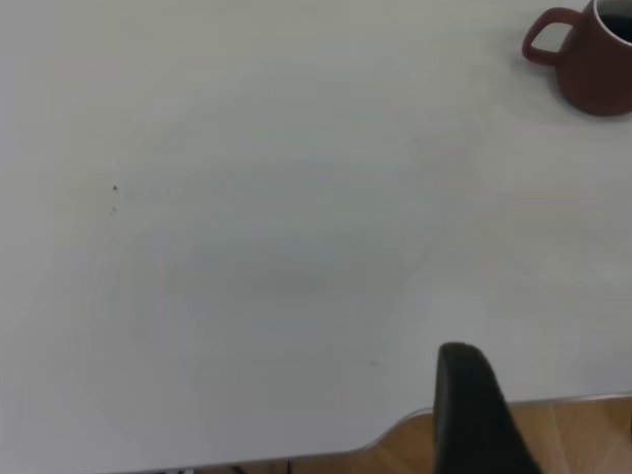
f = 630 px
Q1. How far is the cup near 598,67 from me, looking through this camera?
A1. Estimated at 52.4cm.

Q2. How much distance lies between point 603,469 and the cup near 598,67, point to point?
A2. About 111.0cm apart.

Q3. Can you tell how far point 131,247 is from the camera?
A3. It's about 52.5cm away.

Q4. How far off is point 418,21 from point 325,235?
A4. I get 25.5cm.

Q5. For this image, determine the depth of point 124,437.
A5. Approximately 45.8cm.

